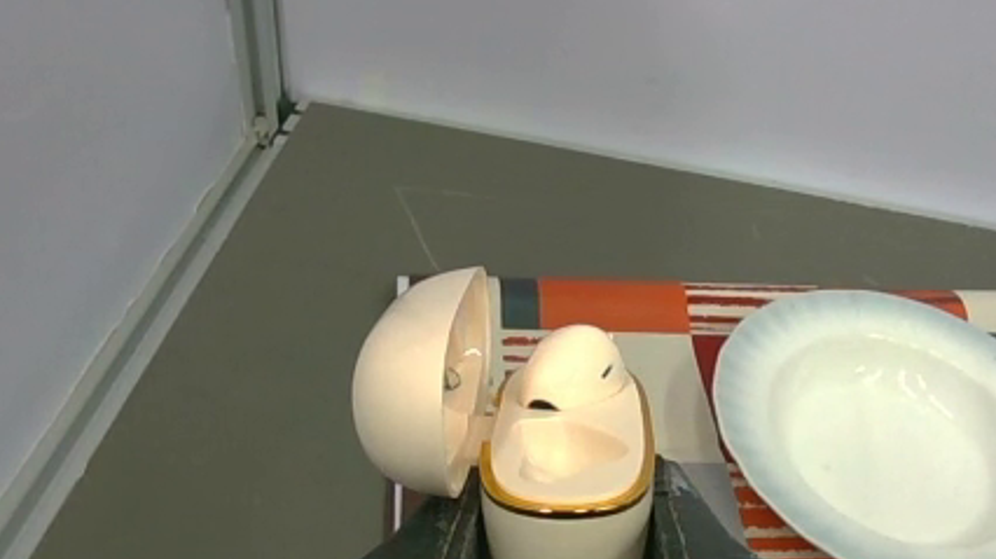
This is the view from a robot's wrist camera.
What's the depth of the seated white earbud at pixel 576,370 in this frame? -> Close to 13.7cm.
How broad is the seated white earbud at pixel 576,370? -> About 1.6cm across.
